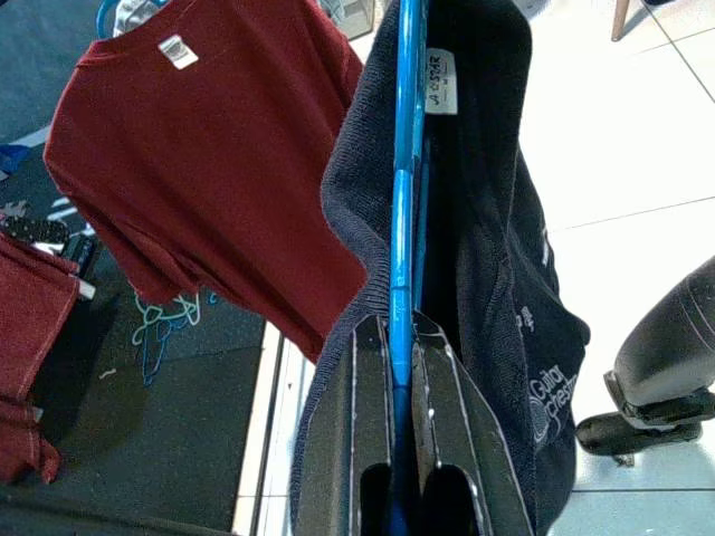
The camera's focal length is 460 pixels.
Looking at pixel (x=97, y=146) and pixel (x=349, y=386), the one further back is pixel (x=97, y=146).
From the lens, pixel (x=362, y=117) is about 0.143 m away.
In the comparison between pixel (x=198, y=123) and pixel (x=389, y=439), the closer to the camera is pixel (x=389, y=439).
